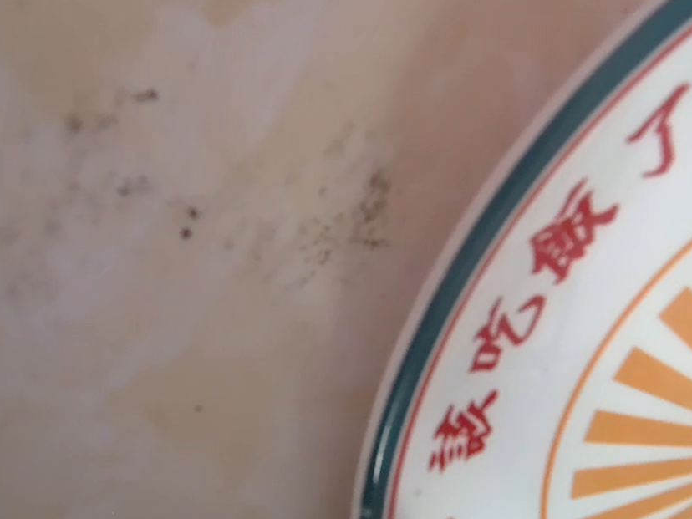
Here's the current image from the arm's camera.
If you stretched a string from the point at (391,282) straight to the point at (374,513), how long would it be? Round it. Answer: Approximately 3 cm
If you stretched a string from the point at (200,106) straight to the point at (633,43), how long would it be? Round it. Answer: Approximately 5 cm
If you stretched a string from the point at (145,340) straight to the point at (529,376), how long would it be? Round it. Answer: Approximately 5 cm
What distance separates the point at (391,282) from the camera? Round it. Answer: Approximately 8 cm
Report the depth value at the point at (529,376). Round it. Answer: Approximately 8 cm
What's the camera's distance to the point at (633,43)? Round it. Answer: Approximately 7 cm
